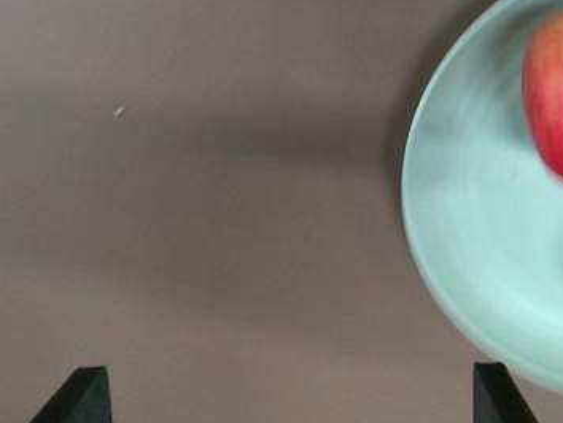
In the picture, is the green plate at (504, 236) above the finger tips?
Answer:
Yep
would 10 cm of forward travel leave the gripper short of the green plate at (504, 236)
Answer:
Yep
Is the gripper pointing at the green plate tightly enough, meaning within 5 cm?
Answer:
Nope
